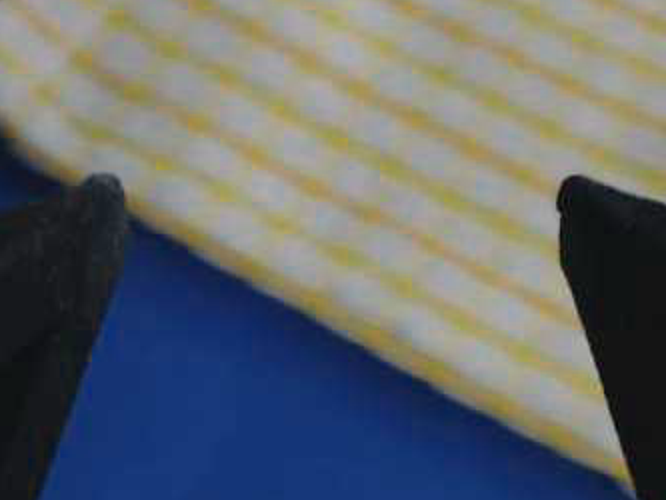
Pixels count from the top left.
### How far from the camera would you say the point at (547, 31) is? (in mm) Digits only.
293

### Estimate how far from the lens the point at (155, 3) is. (in mm) Digits only.
282

### What's the camera's distance to the point at (37, 29)? (in mm) Digits only.
273

### So how far away from us is the point at (321, 349) in this picture? (in mm) Digits only.
264

### What's the range from the camera to the point at (411, 155)? (in mm) Digits only.
277

### How far apart are the point at (545, 413) and the point at (251, 93) in real space, point to point? (in mm) Digits only.
92

### Compute the depth of the point at (545, 413) in camera coordinates. (in mm) Digits only.
260

### depth from camera for the point at (251, 93)
(in mm) Digits only.
277

